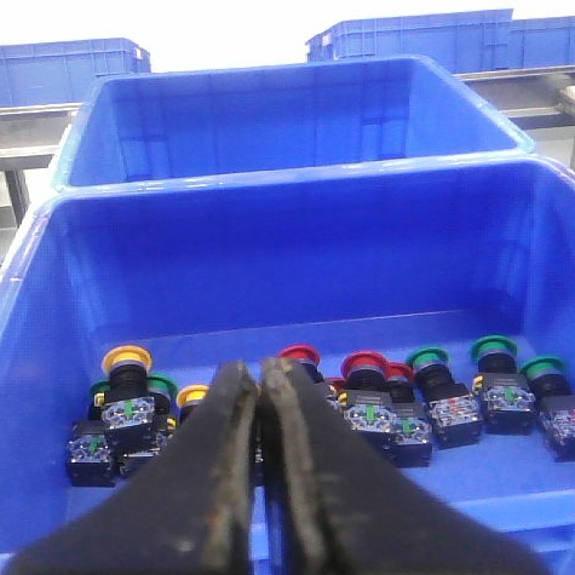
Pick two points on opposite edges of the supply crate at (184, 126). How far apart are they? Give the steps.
Real size ≈ 43.0 cm
Edge pixels: (66, 138), (493, 108)
Size in pixels = √((493 - 66)² + (138 - 108)²) = 428 px
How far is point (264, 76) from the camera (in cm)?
76.1
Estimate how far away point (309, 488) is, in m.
0.071
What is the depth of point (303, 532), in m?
0.067
